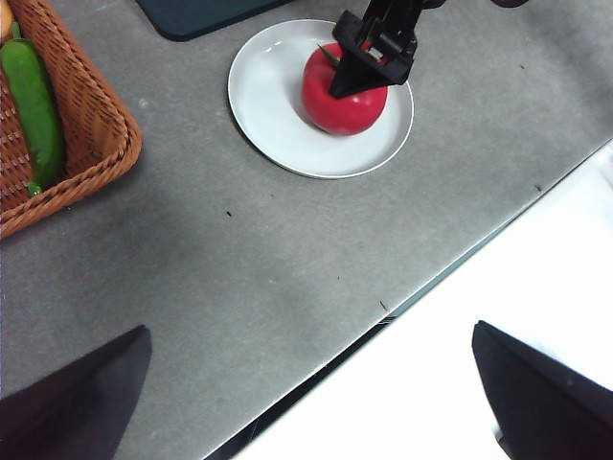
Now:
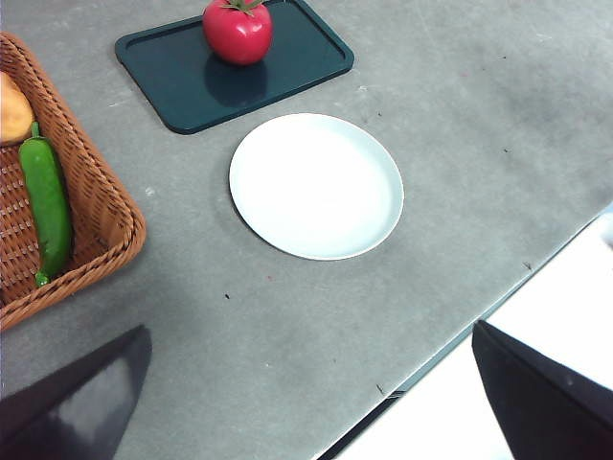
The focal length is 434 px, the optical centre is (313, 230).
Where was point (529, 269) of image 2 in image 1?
[538, 191]
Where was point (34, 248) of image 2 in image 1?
[25, 160]
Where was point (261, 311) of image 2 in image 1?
[263, 229]
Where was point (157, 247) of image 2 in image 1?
[154, 162]
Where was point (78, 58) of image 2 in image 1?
out of view
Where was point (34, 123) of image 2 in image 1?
[13, 23]
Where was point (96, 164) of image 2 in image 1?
[84, 68]
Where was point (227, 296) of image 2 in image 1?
[229, 213]
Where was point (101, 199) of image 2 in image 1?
[92, 107]
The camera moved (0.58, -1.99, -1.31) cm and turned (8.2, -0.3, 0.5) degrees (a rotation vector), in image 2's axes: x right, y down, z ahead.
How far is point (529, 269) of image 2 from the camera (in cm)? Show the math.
Match in image 1: (538, 191)
Lens distortion: small
With the camera's turn undone = (538, 191) rotated by (-8.2, 0.3, -0.5) degrees = (540, 251)
Shift in y = 251 - 269 = -18 px
Pixels from centre = 251 - 230 = 21 px
Depth = (focal length × move down - pixels from centre × move ahead) / shift = (434 × (-1.99) - 21 × (-1.31)) / (-18) = (-863.66 - (-27.51)) / (-18) = -836.15 / (-18) = 46.5 cm
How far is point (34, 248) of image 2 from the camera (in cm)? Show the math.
Match in image 1: (25, 160)
Lens distortion: small
With the camera's turn undone = (25, 160) rotated by (-8.2, 0.3, -0.5) degrees = (31, 225)
Shift in y = 225 - 248 = -23 px
Pixels from centre = 225 - 230 = -5 px
Depth = (focal length × move down - pixels from centre × move ahead) / shift = (434 × (-1.99) - (-5) × (-1.31)) / (-23) = (-863.66 - 6.55) / (-23) = -870.21 / (-23) = 37.8 cm
